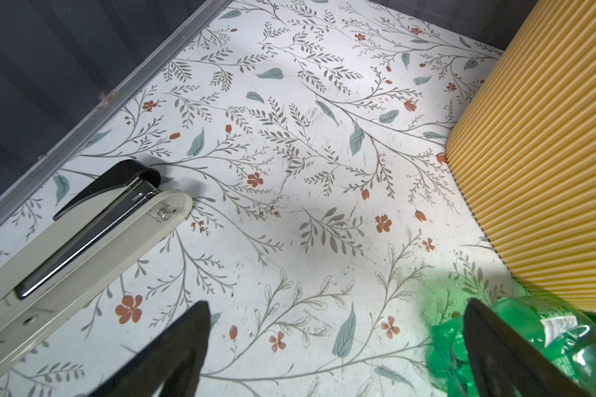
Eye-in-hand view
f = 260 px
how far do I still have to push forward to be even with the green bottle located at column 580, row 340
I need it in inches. About 2.0 inches.
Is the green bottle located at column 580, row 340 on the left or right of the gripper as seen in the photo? right
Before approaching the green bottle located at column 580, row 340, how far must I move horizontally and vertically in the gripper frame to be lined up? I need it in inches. Move 7.0 inches right and 3.9 inches down.
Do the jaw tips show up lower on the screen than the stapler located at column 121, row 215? Yes.
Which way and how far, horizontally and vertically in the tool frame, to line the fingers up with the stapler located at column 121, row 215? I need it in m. It's 0.159 meters left and 0.027 meters down in the gripper's frame.
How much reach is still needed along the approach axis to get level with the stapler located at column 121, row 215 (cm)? 9.7 centimeters ahead.
